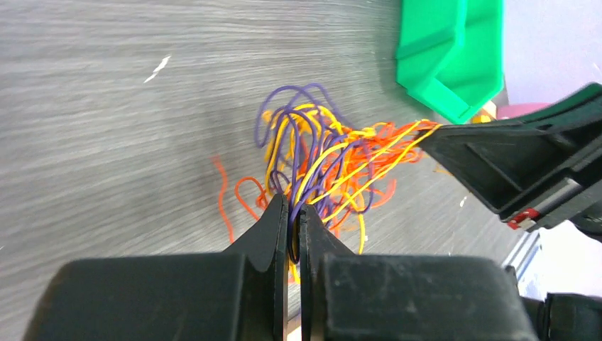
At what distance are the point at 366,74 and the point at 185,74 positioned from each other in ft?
0.655

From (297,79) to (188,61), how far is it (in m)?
0.097

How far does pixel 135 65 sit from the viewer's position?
18.9 cm

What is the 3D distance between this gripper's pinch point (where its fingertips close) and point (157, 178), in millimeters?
99

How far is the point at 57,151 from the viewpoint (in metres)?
0.162

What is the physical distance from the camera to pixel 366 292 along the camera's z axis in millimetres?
32

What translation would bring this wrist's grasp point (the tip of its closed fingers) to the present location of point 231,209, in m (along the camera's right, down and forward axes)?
(-0.047, 0.010, 0.075)

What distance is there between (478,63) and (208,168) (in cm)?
37.5

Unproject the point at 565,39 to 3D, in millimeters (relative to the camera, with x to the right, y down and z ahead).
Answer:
(506, -252, 581)

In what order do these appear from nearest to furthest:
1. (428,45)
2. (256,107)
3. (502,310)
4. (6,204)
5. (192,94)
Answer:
(502,310) < (6,204) < (192,94) < (256,107) < (428,45)

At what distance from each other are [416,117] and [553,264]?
0.604 metres

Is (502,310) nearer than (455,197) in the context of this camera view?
Yes

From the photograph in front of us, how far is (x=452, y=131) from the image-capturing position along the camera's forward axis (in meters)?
0.225

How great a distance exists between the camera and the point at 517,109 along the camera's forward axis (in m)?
0.563

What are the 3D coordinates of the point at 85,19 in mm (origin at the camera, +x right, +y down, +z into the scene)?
(-124, -87, 174)

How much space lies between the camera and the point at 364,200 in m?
0.316

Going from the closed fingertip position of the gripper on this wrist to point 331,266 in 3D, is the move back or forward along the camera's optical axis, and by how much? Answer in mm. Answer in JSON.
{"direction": "back", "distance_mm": 110}

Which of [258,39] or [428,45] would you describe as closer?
[258,39]

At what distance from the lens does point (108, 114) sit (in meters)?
0.178

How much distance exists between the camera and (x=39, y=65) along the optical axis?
16.0cm

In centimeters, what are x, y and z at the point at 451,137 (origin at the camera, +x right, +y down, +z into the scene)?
(11.2, -2.5, 22.6)

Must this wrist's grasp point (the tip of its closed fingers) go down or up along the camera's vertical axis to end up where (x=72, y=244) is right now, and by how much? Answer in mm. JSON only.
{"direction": "down", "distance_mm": 21}

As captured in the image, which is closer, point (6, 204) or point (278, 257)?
point (278, 257)

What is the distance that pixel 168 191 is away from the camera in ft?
0.646

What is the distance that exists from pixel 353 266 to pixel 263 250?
0.053 meters

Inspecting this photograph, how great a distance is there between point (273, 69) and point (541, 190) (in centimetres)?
21.3

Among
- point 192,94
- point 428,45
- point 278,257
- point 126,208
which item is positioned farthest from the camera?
point 428,45
